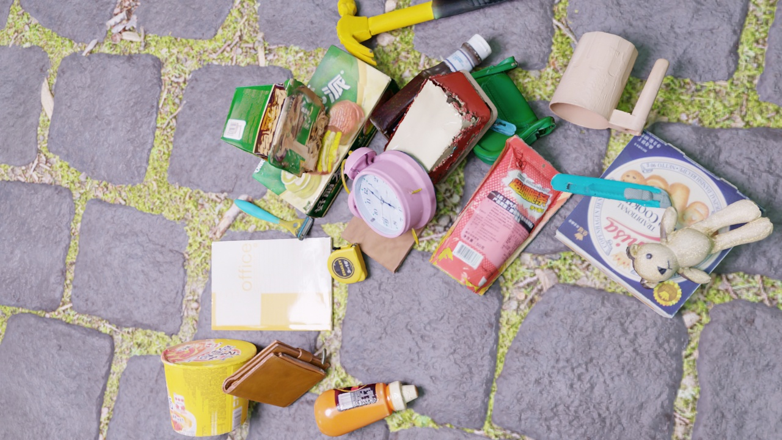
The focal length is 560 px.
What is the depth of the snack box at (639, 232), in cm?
73.7
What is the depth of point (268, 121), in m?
0.73
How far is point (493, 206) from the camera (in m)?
0.73
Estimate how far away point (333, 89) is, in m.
0.82
